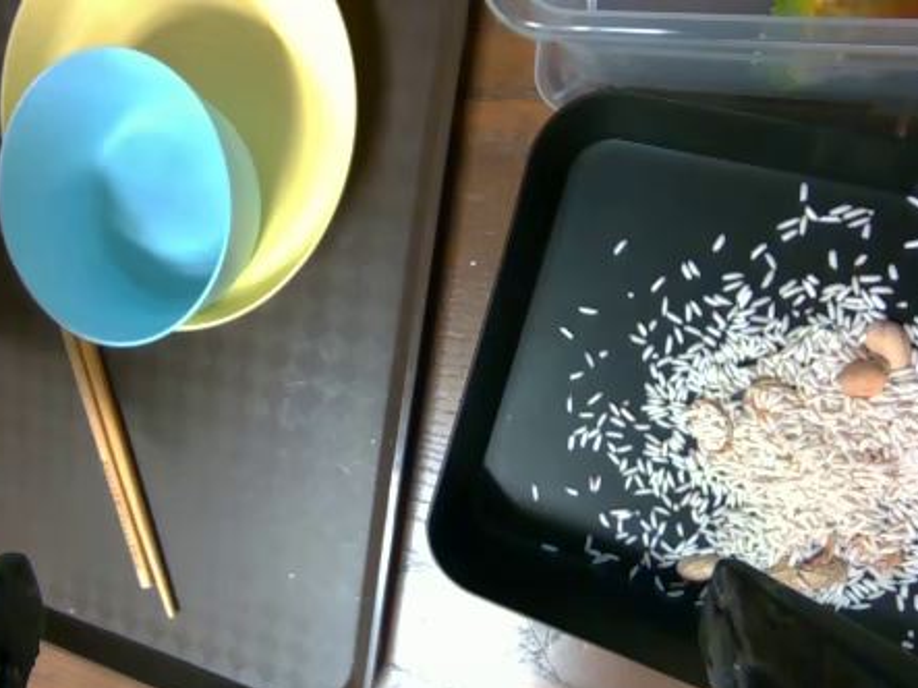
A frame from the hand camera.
From the hand's current position, the black tray at (266, 400) is to the left.
The image puts the black tray at (266, 400) at a depth of 32 centimetres.
The off-center distance of the yellow plate at (255, 50) from the gripper centerline is 5 centimetres to the left.
The distance between the lens and the yellow plate at (255, 50) is 29 centimetres.
